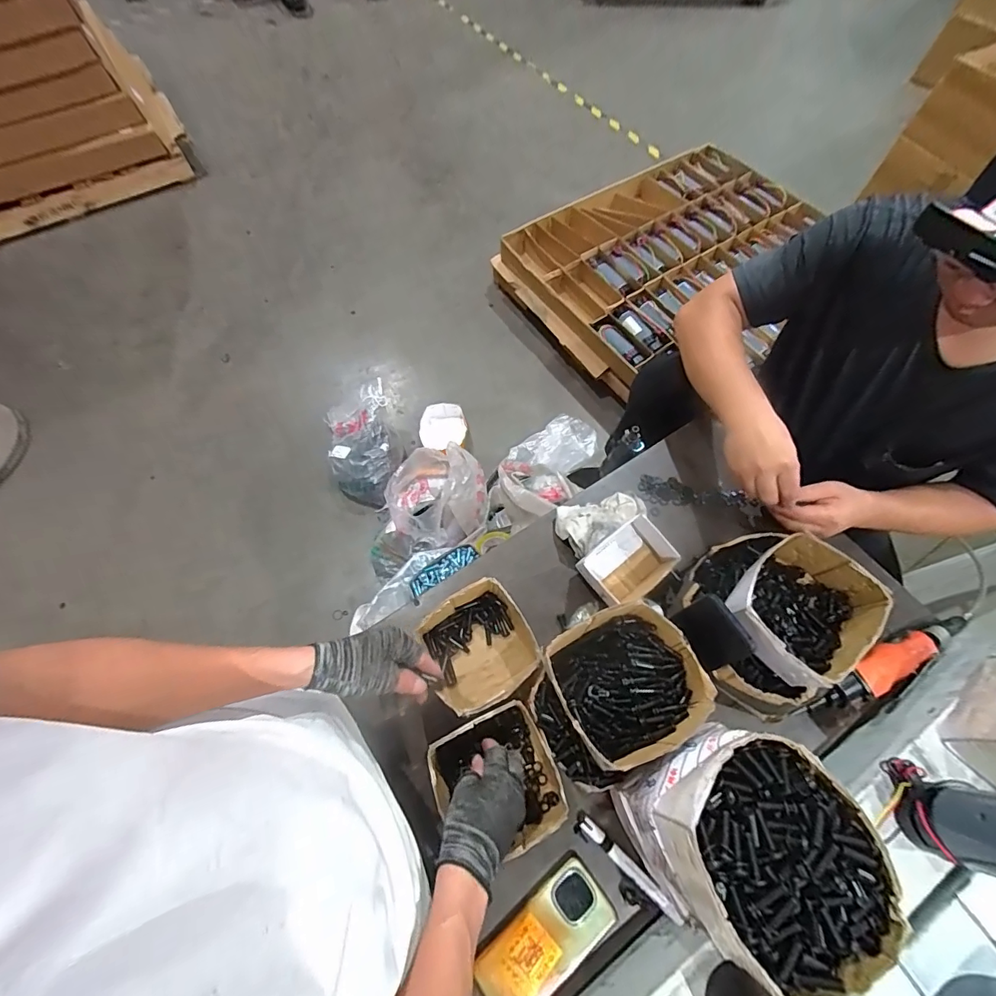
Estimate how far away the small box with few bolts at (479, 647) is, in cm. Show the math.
Opposite edges: (450, 595), (507, 699)
Physical size parallel to the image plane ≈ 16.7 cm
Apparent size = √((507 − 450)² + (699 − 595)²) = 119 px
Focal length ≈ 450 px
Depth = focal length × physical size ÷ apparent size = 450 × 16.7 ÷ 119 = 63.2 cm
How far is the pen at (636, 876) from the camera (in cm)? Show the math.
Opposite edges: (577, 818), (684, 921)
Physical size parallel to the image plane ≈ 18.0 cm
Apparent size = √((684 − 577)² + (921 − 818)²) = 149 px
Depth = focal length × physical size ÷ apparent size = 450 × 18.0 ÷ 149 = 54.4 cm
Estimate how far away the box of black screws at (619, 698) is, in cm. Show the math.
Opposite edges: (592, 616), (670, 752)
Physical size parallel to the image plane ≈ 18.3 cm
Apparent size = √((670 − 592)² + (752 − 616)²) = 157 px
Depth = focal length × physical size ÷ apparent size = 450 × 18.3 ÷ 157 = 52.5 cm
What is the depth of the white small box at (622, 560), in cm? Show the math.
Opposite edges: (597, 594), (664, 536)
Physical size parallel to the image plane ≈ 13.3 cm
Apparent size = √((664 − 597)² + (594 − 536)²) = 89 px
Depth = focal length × physical size ÷ apparent size = 450 × 13.3 ÷ 89 = 67.2 cm
